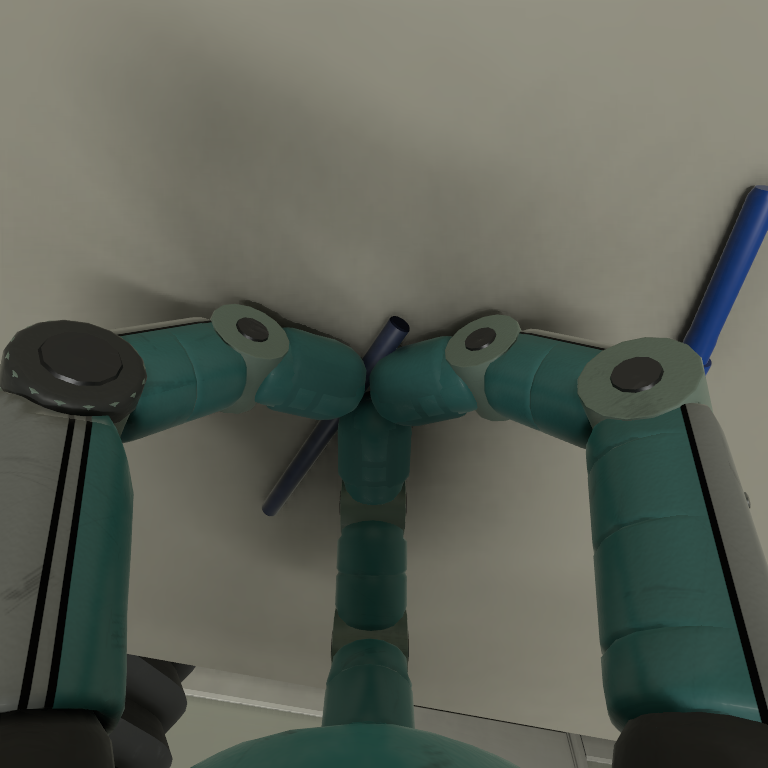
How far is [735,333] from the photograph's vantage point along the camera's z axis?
0.398ft

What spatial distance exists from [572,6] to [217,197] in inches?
2.73

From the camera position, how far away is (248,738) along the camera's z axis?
172.6 cm

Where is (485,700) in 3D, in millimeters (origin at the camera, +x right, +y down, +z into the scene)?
(48, 148, 244)

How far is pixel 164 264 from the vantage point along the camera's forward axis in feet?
0.359

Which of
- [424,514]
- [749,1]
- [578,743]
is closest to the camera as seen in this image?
[749,1]

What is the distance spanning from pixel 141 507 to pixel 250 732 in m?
1.980

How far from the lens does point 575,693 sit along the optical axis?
0.240 meters

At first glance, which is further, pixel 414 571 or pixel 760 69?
pixel 414 571

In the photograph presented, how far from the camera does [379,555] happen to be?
0.125 metres

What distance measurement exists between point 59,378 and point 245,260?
0.049 m

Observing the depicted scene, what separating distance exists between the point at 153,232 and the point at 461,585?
0.488 feet

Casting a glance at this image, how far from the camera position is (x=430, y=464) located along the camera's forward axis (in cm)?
14.7

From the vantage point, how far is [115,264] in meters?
0.109

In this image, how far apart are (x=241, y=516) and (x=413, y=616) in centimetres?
8.1

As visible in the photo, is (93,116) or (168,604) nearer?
(93,116)

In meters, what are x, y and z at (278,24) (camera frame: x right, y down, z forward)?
(-0.017, -0.058, 0.084)

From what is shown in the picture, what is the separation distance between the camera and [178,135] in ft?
0.309

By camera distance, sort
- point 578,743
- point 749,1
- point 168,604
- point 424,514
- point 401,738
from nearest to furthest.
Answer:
1. point 401,738
2. point 749,1
3. point 424,514
4. point 168,604
5. point 578,743

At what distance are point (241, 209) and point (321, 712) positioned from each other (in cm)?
214.9

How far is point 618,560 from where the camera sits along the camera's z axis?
0.198 ft

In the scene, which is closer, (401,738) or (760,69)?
(401,738)

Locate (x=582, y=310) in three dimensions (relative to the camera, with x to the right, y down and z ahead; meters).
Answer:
(0.045, -0.017, 0.117)
